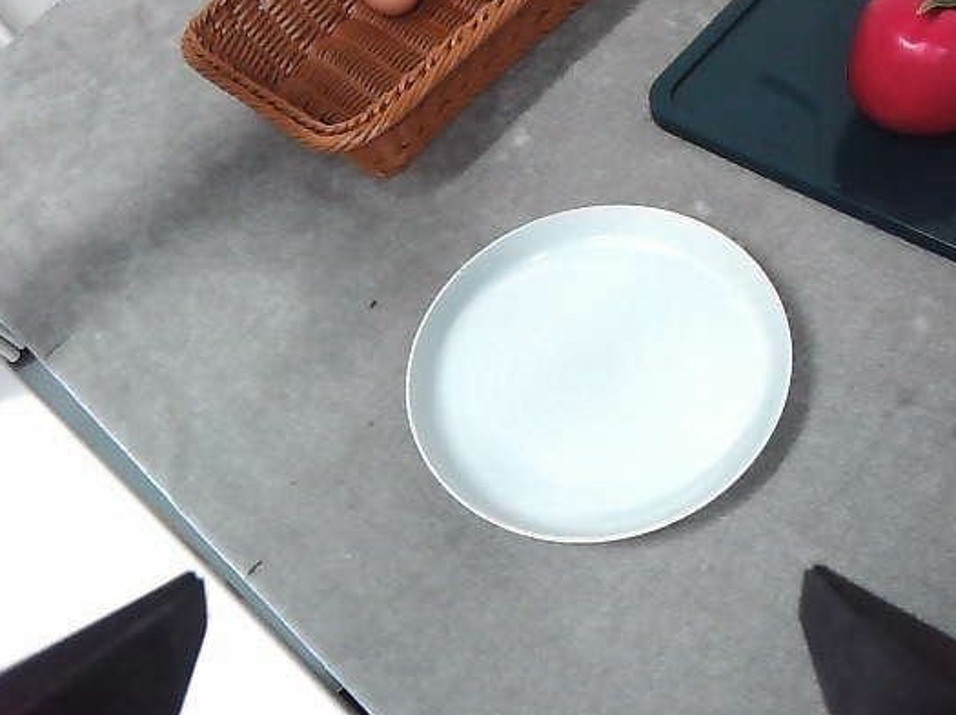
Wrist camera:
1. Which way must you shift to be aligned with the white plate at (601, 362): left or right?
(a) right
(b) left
a
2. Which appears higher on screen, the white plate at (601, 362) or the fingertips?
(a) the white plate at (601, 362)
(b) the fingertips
a
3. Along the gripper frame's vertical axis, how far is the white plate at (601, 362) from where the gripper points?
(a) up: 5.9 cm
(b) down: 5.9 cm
b
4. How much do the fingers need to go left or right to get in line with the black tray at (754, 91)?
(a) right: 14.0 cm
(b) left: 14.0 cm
a
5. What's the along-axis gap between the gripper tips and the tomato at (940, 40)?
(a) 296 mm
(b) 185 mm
a
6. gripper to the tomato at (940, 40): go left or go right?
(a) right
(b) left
a
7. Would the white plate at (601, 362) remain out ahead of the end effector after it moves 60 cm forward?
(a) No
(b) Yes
a
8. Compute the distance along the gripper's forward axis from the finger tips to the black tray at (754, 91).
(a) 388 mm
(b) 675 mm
a
